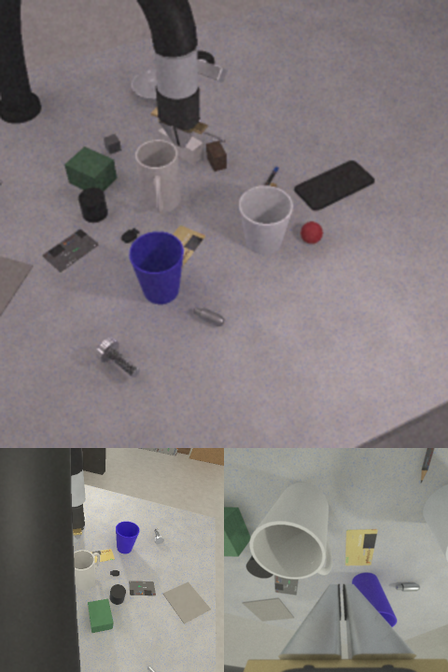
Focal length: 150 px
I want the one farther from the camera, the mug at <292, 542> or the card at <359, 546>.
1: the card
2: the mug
1: the card
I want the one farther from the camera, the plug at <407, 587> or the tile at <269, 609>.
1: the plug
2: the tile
2: the tile
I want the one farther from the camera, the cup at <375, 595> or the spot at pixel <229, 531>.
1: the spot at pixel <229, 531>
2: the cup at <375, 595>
2: the cup at <375, 595>
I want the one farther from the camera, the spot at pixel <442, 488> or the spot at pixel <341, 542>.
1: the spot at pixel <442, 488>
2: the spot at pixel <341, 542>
2: the spot at pixel <341, 542>
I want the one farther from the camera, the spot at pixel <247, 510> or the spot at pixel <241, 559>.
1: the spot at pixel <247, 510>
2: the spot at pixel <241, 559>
2: the spot at pixel <241, 559>
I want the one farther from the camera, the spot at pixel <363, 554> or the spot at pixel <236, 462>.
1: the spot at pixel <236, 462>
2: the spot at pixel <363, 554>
2: the spot at pixel <363, 554>
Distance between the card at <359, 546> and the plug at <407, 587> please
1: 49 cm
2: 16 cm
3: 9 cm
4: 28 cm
2: 16 cm
